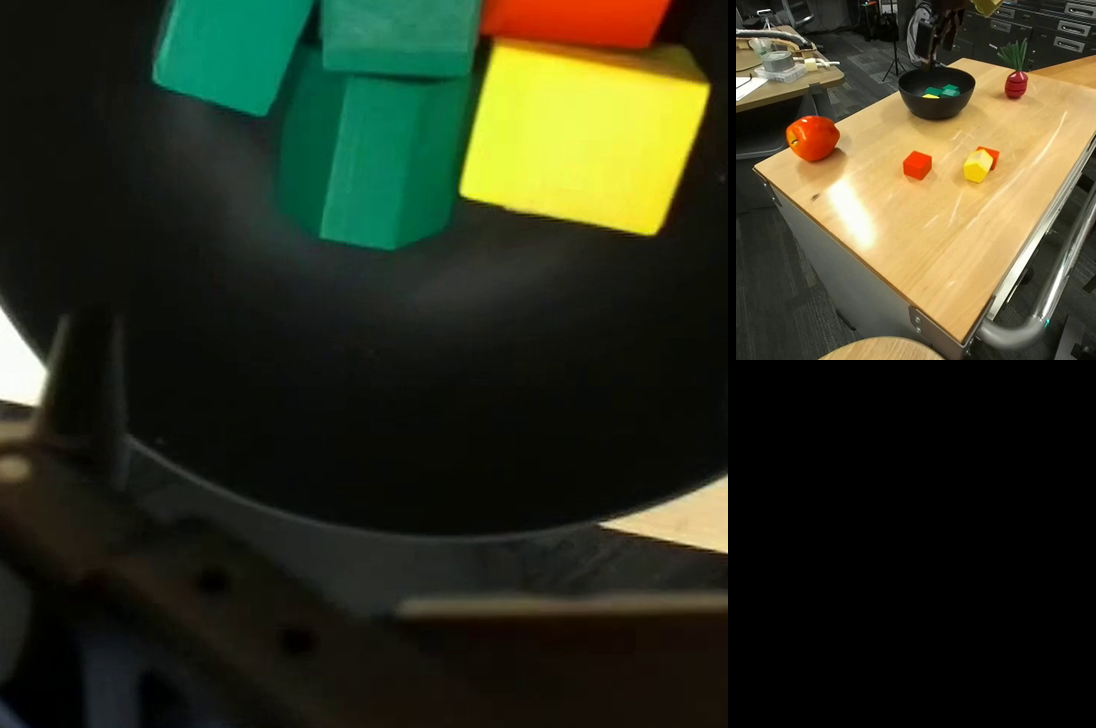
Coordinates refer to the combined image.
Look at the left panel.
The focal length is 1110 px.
The width of the yellow block near (585,137) is 4.0 cm.
By my estimate, the yellow block near (585,137) is 20.8 cm from the camera.
